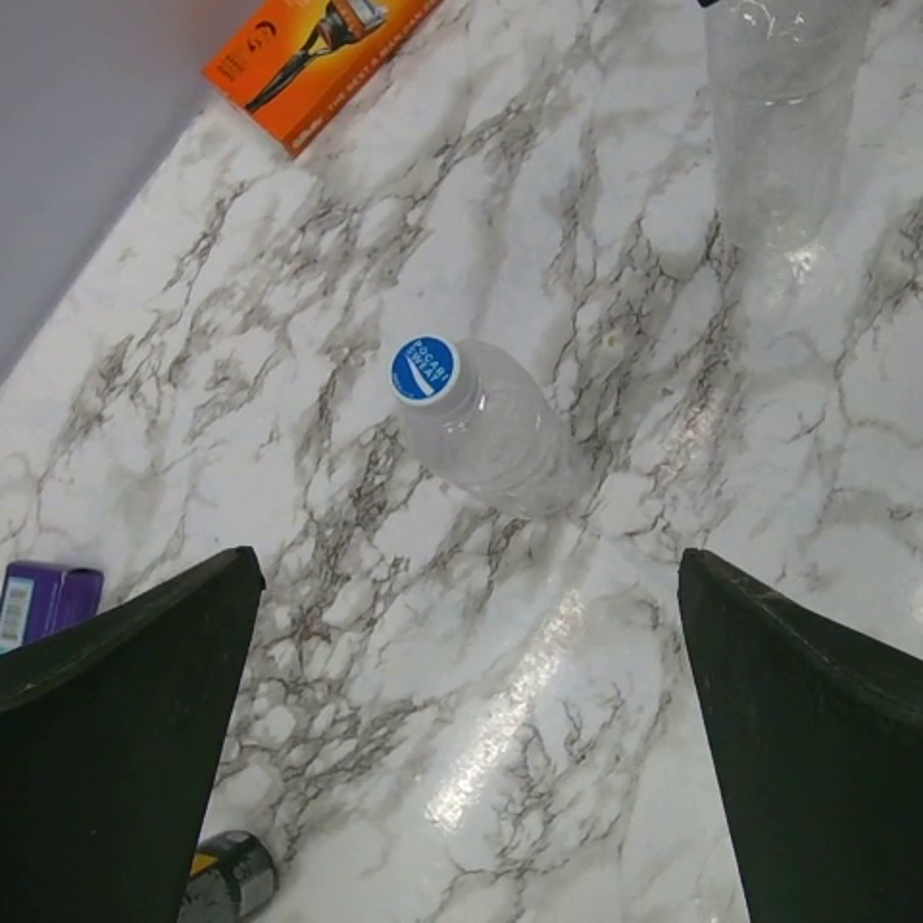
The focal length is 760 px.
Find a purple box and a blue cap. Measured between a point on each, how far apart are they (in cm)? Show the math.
Purple box: pixel (45, 597), depth ≈ 49.8 cm
Blue cap: pixel (425, 364), depth ≈ 27.9 cm
Difference in the image plane ≈ 30.2 cm
Depth difference = 49.8 − 27.9 = 21.9 cm
Straight-line distance = √(difference in the image plane² + depth difference²) = √(30.2² + 21.9²) = 37.3 cm
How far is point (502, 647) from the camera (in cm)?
46.7
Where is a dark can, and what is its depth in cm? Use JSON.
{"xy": [233, 879], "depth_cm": 42.8}
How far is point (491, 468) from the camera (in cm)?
33.1
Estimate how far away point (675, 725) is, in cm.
43.8
